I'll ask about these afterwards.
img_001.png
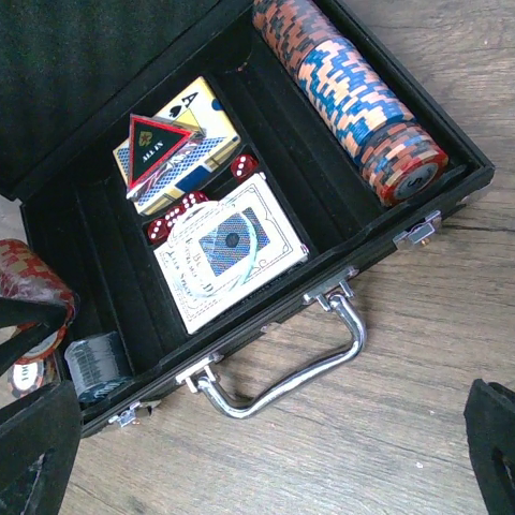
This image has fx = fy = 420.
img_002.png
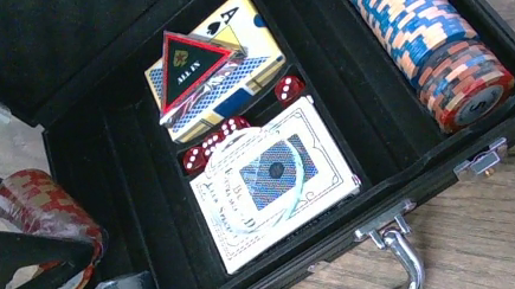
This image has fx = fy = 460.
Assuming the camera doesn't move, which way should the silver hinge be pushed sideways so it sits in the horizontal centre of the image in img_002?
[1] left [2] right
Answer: [1]
